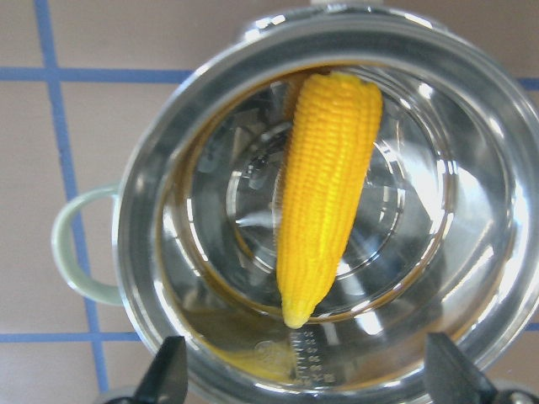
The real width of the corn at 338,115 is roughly 5 centimeters.
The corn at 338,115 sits 22 centimeters from the camera.
